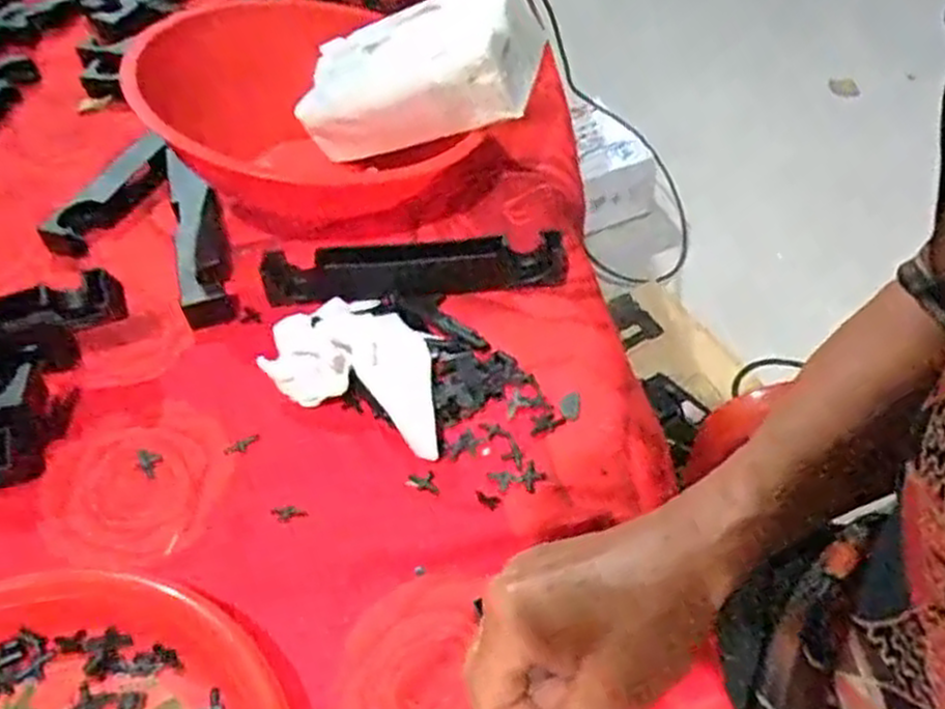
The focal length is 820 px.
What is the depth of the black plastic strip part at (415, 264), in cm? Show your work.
Edges: (262, 281), (565, 258)
True size ≈ 19.5 cm
Apparent size = √((565 - 262)² + (281 - 258)²) = 304 px
Distance = focal length × true size / apparent size = 820 × 19.5 / 304 = 52.6 cm
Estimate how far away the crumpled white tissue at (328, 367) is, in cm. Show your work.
Edges: (256, 359), (437, 439)
True size ≈ 11.5 cm
Apparent size = √((437 - 256)² + (439 - 359)²) = 198 px
Distance = focal length × true size / apparent size = 820 × 11.5 / 198 = 47.6 cm
